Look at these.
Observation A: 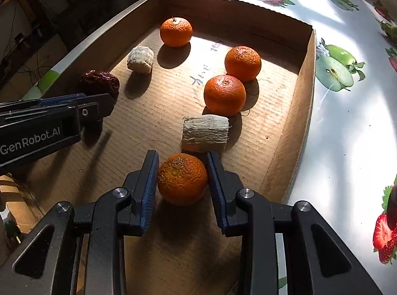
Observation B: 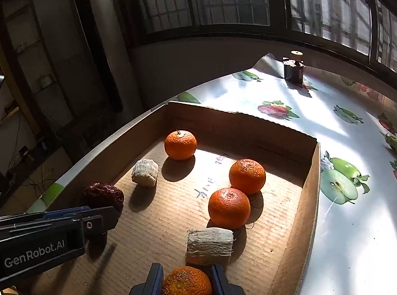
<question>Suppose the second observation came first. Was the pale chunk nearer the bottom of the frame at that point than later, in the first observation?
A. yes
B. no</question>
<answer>A</answer>
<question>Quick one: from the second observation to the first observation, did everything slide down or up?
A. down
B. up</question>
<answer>B</answer>
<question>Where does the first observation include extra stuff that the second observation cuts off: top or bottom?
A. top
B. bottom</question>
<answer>B</answer>
